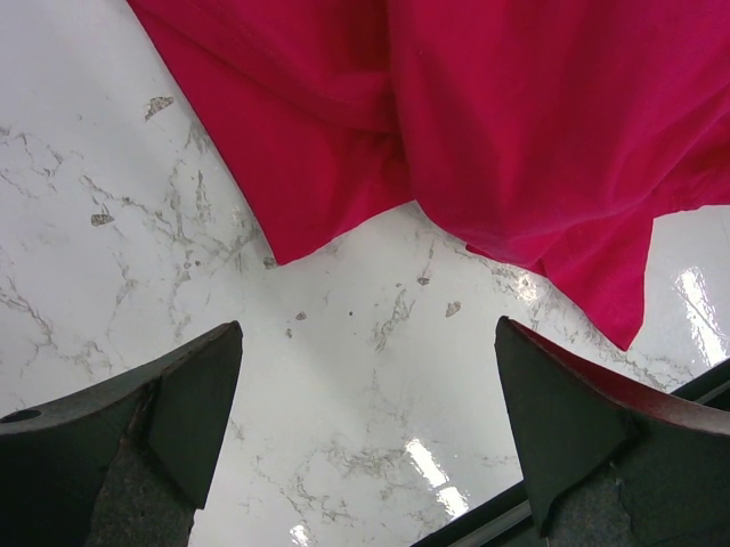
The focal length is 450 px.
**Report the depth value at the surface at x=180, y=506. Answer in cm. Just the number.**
10.2

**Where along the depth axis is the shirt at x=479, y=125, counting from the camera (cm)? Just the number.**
17.2

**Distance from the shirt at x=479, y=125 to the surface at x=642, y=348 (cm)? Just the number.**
20.3

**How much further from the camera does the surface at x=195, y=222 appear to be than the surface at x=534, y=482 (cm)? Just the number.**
10.9

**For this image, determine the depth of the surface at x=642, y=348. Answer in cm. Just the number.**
28.5

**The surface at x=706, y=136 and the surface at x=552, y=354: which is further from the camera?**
surface at x=706, y=136

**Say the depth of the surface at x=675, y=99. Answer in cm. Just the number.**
15.6

